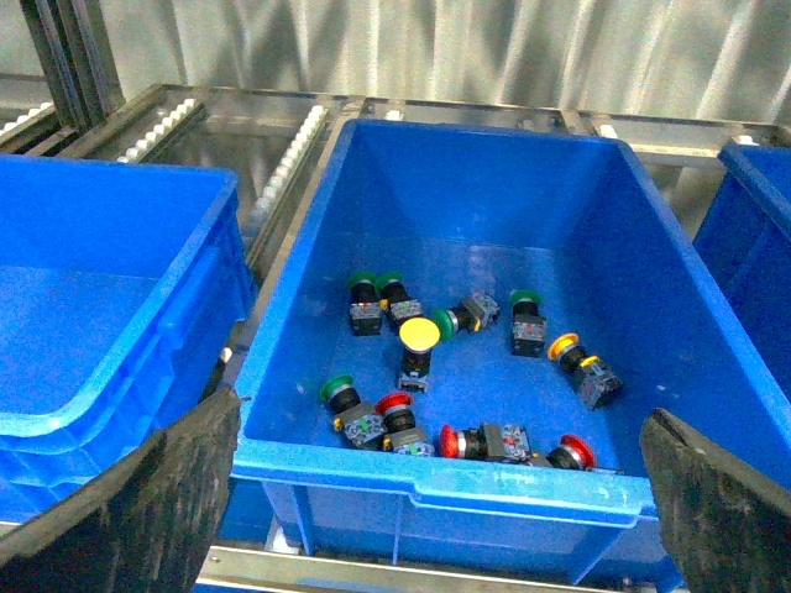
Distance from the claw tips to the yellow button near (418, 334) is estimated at 16 inches.
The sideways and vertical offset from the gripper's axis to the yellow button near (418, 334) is 1 inch right and 9 inches down.
